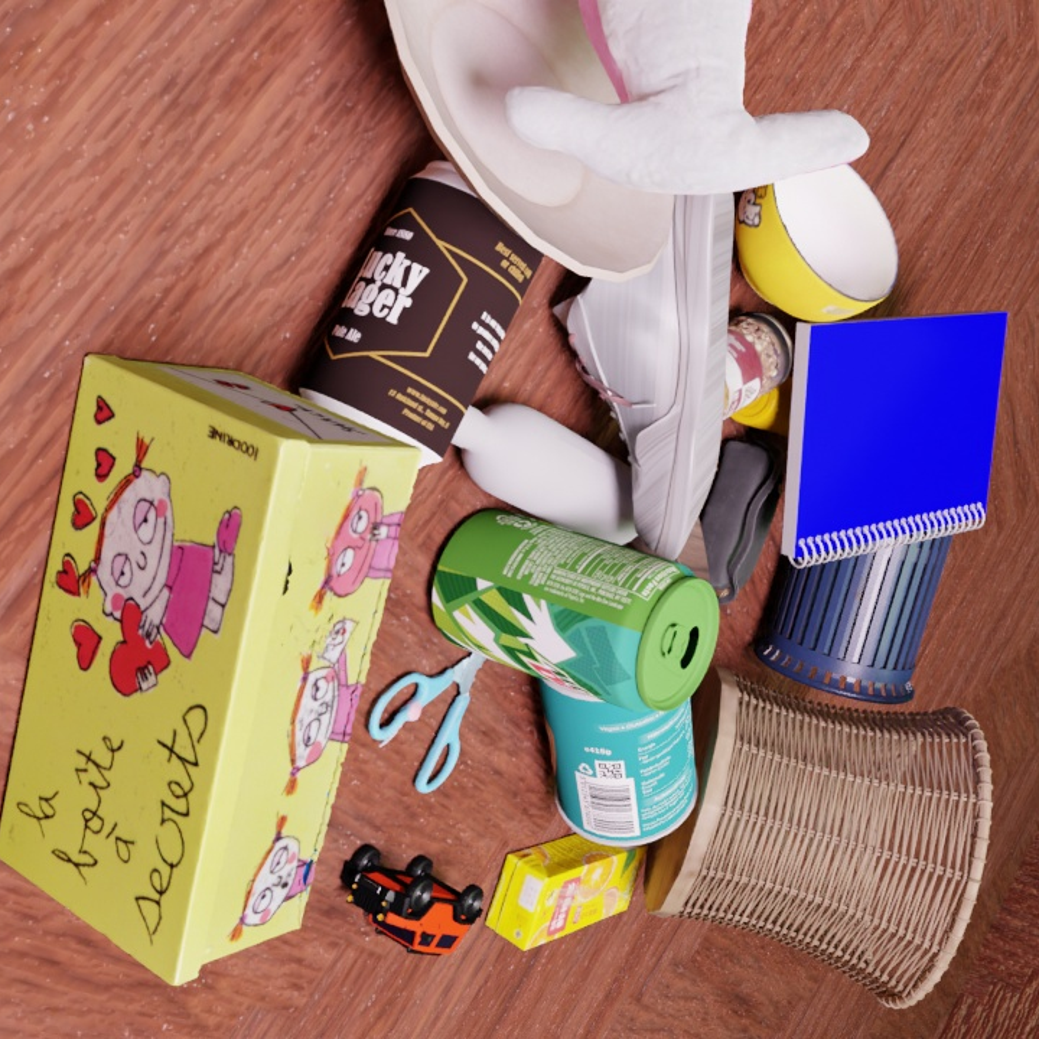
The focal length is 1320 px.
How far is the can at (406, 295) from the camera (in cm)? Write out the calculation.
Opposite edges: (449, 163), (319, 405)
True size ≈ 12.6 cm
Size in the image = √((449 - 319)² + (405 - 163)²) = 275 px
Depth = focal length × true size / size in the image = 1320 × 12.6 / 275 = 60.5 cm
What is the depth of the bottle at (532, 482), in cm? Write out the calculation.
Opposite edges: (451, 440), (637, 533)
True size ≈ 11.6 cm
Size in the image = √((637 - 451)² + (533 - 440)²) = 208 px
Depth = focal length × true size / size in the image = 1320 × 11.6 / 208 = 73.6 cm
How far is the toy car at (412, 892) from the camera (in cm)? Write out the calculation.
Opposite edges: (344, 862), (467, 932)
True size ≈ 8.4 cm
Size in the image = √((467 - 344)² + (932 - 862)²) = 142 px
Depth = focal length × true size / size in the image = 1320 × 8.4 / 142 = 78.1 cm
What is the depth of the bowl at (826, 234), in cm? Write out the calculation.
Opposite edges: (735, 243), (897, 244)
True size ≈ 10.7 cm
Size in the image = √((897 - 735)² + (244 - 243)²) = 162 px
Depth = focal length × true size / size in the image = 1320 × 10.7 / 162 = 87.2 cm
